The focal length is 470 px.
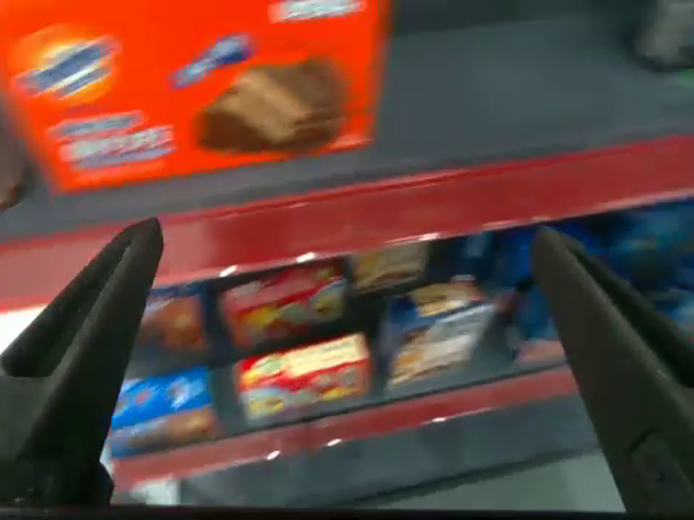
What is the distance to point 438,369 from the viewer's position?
558 mm

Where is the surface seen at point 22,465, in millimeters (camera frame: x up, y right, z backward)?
(-29, -45, -62)

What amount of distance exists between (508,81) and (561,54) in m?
0.063

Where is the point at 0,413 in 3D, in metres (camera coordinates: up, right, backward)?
(-0.023, -0.052, -0.067)

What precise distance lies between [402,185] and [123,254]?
167 millimetres

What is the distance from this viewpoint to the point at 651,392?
8.2 centimetres

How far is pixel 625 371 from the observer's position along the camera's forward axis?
89mm

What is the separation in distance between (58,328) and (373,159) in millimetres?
190

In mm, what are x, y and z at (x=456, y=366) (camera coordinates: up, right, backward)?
(-126, 129, -571)

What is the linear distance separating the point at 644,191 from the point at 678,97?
0.271ft

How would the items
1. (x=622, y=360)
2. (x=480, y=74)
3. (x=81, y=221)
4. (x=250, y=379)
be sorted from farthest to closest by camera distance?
(x=250, y=379) → (x=480, y=74) → (x=81, y=221) → (x=622, y=360)

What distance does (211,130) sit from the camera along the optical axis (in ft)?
0.653

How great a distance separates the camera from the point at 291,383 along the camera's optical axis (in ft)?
1.609

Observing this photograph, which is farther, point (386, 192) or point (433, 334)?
point (433, 334)

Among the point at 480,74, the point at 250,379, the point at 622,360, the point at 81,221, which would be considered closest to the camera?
the point at 622,360

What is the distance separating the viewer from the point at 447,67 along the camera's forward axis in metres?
0.319

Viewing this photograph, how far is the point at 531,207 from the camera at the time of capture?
10.80 inches

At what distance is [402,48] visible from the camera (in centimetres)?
32.8

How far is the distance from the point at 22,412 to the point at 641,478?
0.336ft

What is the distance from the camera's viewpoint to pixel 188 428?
1.549 feet

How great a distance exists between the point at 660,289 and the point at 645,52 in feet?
1.286

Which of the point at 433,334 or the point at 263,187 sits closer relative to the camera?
the point at 263,187

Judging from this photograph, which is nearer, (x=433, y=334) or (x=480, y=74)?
(x=480, y=74)
